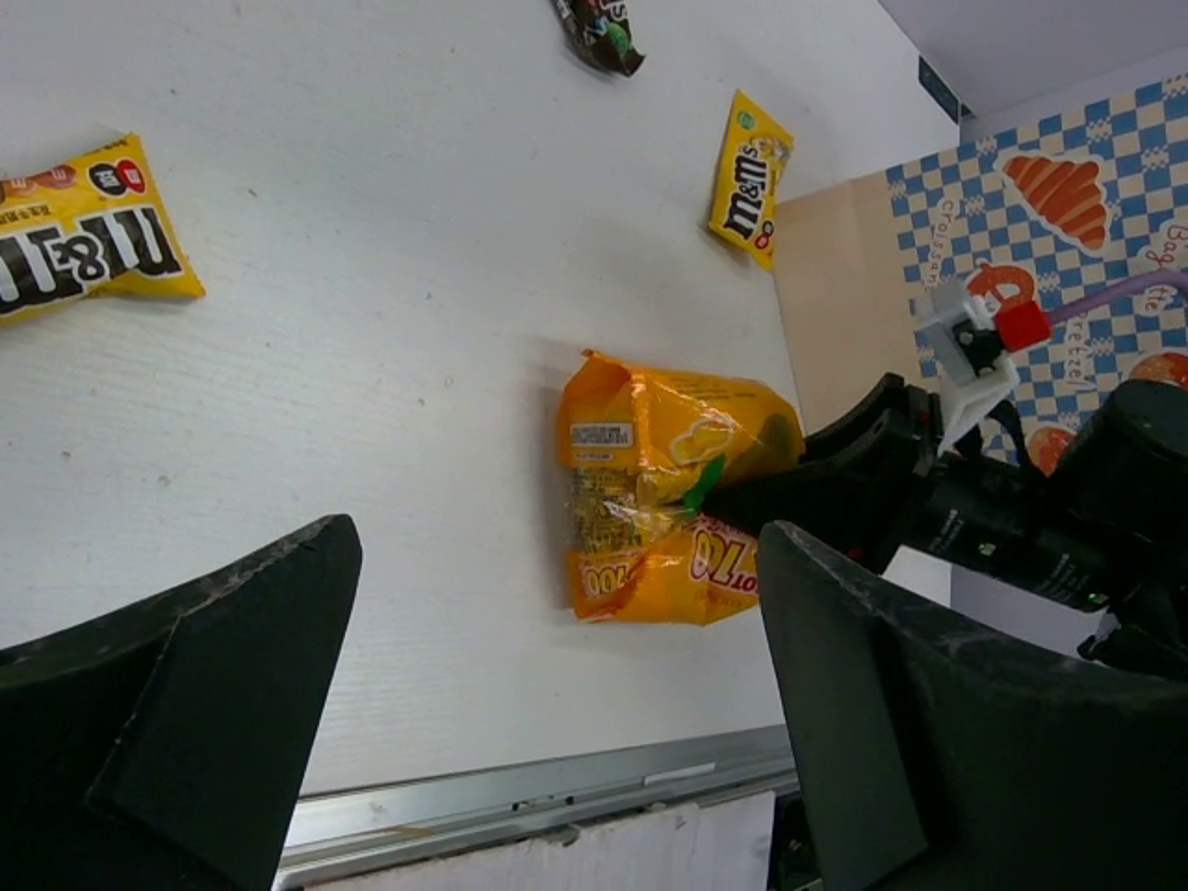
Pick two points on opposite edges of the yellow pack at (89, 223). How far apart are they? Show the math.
Real size ~ 4.8 cm
Endpoints: (80, 156), (100, 294)
Apparent size = sqrt((100 - 80)**2 + (294 - 156)**2) = 139 px
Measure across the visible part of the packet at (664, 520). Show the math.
Real size ~ 13.8 cm
Endpoints: (646, 621), (691, 374)
Apparent size = sqrt((691 - 646)**2 + (621 - 374)**2) = 251 px
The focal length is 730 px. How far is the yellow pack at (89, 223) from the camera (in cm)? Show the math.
Depth = focal length * real size / apparent size = 730 * 4.8 / 139 = 25.2 cm
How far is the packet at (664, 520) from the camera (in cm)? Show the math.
Depth = focal length * real size / apparent size = 730 * 13.8 / 251 = 40.1 cm
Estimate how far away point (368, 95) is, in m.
0.360
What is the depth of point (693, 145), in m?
0.526
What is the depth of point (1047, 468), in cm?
49.2
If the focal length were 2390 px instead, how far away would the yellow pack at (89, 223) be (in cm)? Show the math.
Depth = focal length * real size / apparent size = 2390 * 4.8 / 139 = 82.5 cm
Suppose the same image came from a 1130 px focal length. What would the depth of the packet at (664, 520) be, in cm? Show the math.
Depth = focal length * real size / apparent size = 1130 * 13.8 / 251 = 62.1 cm
